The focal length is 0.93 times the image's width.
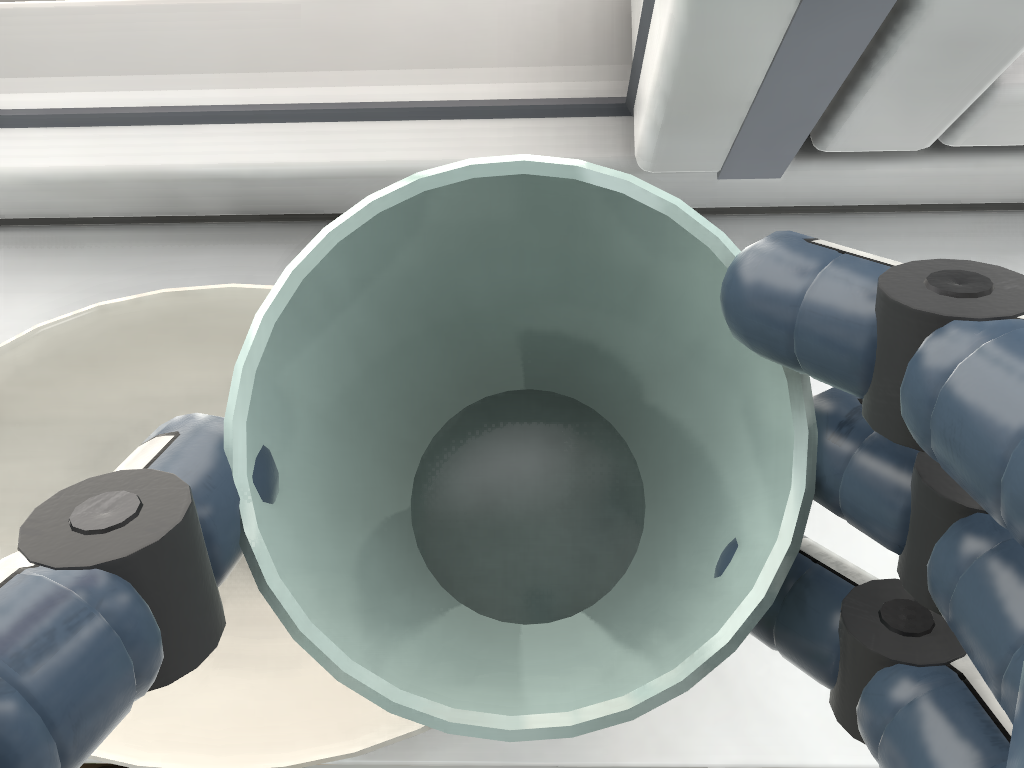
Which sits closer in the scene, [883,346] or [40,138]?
[883,346]

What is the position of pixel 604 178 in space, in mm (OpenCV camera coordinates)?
(13, -28, 133)

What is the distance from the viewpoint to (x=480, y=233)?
0.151m

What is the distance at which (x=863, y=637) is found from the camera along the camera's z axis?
0.394 ft

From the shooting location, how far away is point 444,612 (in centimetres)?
19.6

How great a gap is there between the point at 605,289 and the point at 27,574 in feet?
0.329

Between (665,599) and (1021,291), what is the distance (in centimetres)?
8.8

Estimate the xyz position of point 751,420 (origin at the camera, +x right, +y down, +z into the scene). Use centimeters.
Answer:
(3.6, 0.5, 14.3)

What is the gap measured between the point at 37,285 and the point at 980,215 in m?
0.311

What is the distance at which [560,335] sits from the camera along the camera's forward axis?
19.4 cm

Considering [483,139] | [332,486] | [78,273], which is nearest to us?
[332,486]

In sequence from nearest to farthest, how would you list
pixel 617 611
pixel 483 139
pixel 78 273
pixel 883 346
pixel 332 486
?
pixel 883 346 → pixel 332 486 → pixel 617 611 → pixel 483 139 → pixel 78 273

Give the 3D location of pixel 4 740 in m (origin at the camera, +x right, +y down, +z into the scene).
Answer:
(-0.047, 0.033, 0.089)

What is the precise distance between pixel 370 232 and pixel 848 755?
0.235 metres

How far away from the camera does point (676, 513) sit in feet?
0.627

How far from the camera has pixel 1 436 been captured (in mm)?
262

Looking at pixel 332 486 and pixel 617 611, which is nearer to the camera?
pixel 332 486

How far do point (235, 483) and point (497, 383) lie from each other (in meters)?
0.102

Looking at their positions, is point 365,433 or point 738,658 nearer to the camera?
point 365,433

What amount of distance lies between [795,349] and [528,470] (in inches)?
4.58

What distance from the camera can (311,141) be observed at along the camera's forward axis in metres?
0.283

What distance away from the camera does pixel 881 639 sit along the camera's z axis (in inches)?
4.71

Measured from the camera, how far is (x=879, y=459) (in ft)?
0.387
